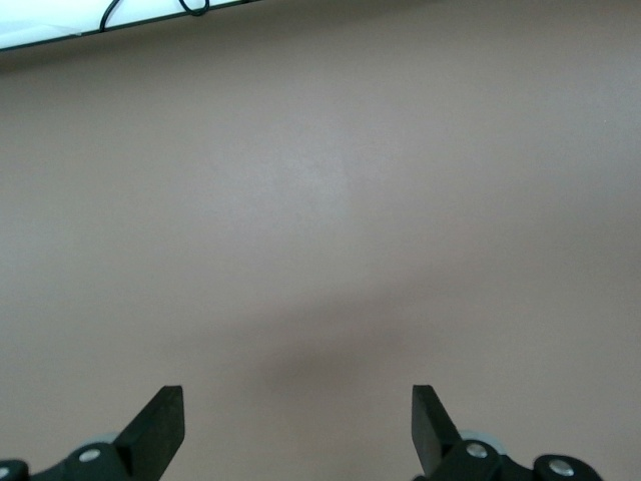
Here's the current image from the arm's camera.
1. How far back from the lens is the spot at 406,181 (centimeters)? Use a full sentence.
In this image, the depth of the spot at 406,181 is roughly 58.3 cm.
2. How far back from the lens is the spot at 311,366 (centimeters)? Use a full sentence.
In this image, the depth of the spot at 311,366 is roughly 59.5 cm.
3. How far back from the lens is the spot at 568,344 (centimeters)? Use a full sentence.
In this image, the depth of the spot at 568,344 is roughly 60.5 cm.
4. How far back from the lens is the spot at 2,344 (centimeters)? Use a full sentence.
In this image, the depth of the spot at 2,344 is roughly 57.9 cm.
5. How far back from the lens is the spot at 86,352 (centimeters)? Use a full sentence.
In this image, the depth of the spot at 86,352 is roughly 58.4 cm.
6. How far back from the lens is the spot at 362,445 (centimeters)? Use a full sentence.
In this image, the depth of the spot at 362,445 is roughly 60.4 cm.
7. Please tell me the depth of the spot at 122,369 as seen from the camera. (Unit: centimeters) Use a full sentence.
From where the picture was taken, the spot at 122,369 is about 58.7 cm away.
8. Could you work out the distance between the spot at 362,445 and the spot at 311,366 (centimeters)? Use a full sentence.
The spot at 362,445 and the spot at 311,366 are 15.0 cm apart.
